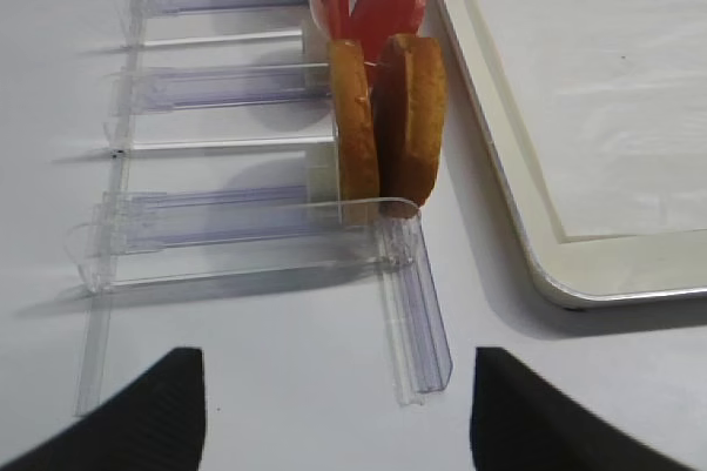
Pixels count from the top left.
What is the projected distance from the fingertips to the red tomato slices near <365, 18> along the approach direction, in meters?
0.302 meters
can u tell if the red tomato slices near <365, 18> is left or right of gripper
right
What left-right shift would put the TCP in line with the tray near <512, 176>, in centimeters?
right: 11.2 centimeters
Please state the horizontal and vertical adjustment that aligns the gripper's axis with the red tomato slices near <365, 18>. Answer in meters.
right: 0.021 meters, up: 0.076 meters
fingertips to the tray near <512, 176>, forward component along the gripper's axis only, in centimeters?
25.3 centimeters
